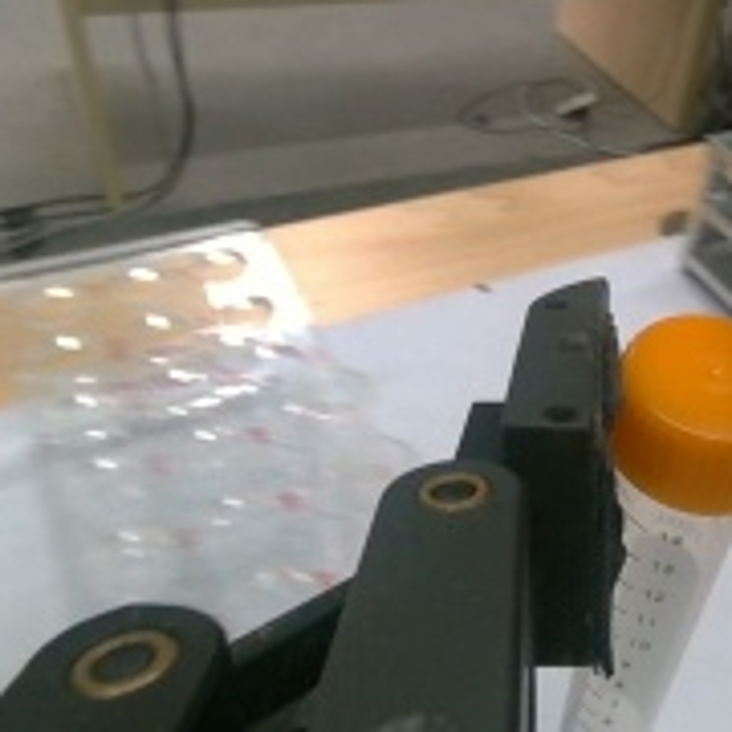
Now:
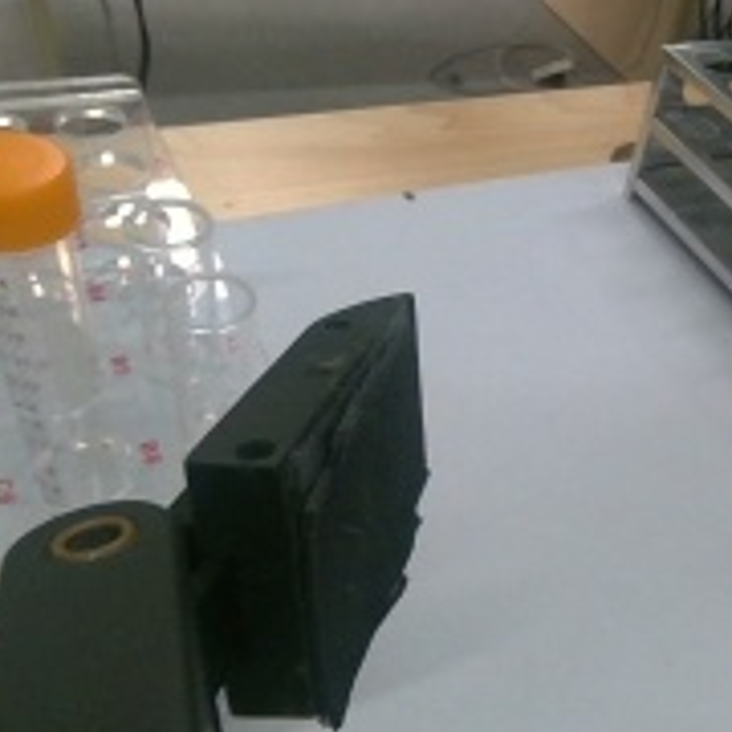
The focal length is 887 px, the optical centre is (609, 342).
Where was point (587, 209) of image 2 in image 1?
[645, 286]
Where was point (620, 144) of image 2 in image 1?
[666, 214]
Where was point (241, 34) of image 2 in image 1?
[275, 89]
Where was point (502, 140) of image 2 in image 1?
[556, 217]
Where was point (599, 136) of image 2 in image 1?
[646, 206]
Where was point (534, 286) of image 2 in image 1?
hidden
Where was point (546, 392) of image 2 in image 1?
hidden
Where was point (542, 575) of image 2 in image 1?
hidden
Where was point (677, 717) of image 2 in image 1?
out of view
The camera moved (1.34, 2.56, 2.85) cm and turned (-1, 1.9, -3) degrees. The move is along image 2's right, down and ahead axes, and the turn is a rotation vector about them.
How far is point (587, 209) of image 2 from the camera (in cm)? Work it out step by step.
Match in image 1: (645, 286)
Lens distortion: small
Without the rotation = (645, 286) rotated by (1, -1.9, 3) degrees = (619, 272)
Disparity in y = 272 - 209 = 63 px
Pixels from centre = 272 - 342 = -70 px
Depth = (focal length * move down - pixels from centre * move ahead) / disparity = (887 * 2.56 - (-70) * 2.85) / 63 = (2270.72 - (-199.5)) / 63 = 2470.22 / 63 = 39.2 cm
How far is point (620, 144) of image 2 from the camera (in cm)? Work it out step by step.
Match in image 1: (666, 214)
Lens distortion: small
Without the rotation = (666, 214) rotated by (1, -1.9, 3) degrees = (644, 201)
Disparity in y = 201 - 144 = 57 px
Pixels from centre = 201 - 342 = -141 px
Depth = (focal length * move down - pixels from centre * move ahead) / disparity = (887 * 2.56 - (-141) * 2.85) / 57 = (2270.72 - (-401.85)) / 57 = 2672.57 / 57 = 46.9 cm
